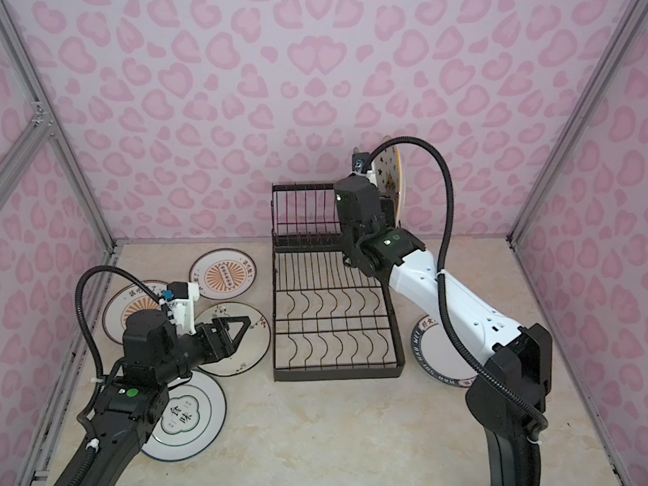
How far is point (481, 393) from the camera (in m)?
0.541
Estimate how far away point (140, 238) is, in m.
1.272
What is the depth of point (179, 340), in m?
0.690
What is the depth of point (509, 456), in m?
0.584
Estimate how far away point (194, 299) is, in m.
0.723
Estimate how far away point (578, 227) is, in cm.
101.7
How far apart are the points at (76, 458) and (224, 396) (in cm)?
43.4
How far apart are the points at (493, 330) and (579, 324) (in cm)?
65.5
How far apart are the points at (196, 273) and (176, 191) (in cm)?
22.4
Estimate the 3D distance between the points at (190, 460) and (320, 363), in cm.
33.5
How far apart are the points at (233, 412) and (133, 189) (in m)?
0.641
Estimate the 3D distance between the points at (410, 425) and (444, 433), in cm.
7.1
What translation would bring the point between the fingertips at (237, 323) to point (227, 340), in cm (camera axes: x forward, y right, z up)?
-8.9, -0.6, -1.8
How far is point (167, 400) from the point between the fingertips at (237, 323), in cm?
20.3
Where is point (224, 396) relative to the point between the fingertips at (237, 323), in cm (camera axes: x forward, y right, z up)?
12.8, -4.4, -17.0
